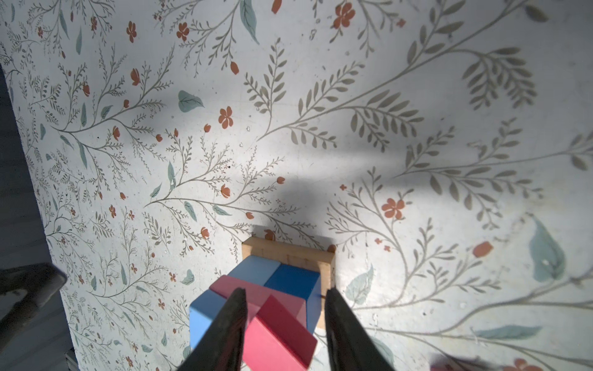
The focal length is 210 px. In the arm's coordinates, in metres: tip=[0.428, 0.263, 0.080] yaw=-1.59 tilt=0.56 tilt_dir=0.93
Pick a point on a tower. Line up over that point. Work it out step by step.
Tower: pixel (288, 279)
Going straight down, the gripper lands at: (325, 240)
Gap right in the image ~ -0.016 m
Gap up in the image ~ -0.017 m
Image right, in the arm's axes = (cos(yaw), sin(yaw)) = (cos(-1.59), sin(-1.59)) = (-0.019, -1.000)
Image up, in the arm's axes = (-sin(yaw), cos(yaw)) = (1.000, -0.019)
Move = gap right * image right + gap up * image up = -0.016 * (-0.019, -1.000) + (-0.017) * (1.000, -0.019) = (-0.017, 0.016) m
Target = tip + move = (0.428, 0.263) + (-0.017, 0.016) = (0.411, 0.279) m
Length of the move = sqrt((-0.017)**2 + 0.016**2) = 0.023 m
Already lined up (within 0.02 m)? 0.023 >= 0.02, so no
